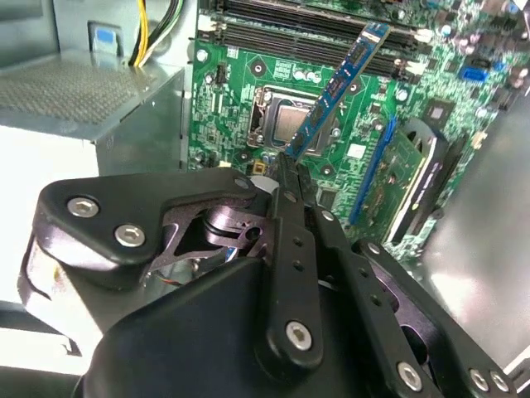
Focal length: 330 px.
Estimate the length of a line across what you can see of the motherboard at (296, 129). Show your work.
Physical span ~ 24.7 cm
Opposite edges: (190, 129), (487, 129)
Span in the image = 487 - 190 = 297 px
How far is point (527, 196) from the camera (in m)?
0.227
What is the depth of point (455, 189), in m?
0.304
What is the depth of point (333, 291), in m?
0.095
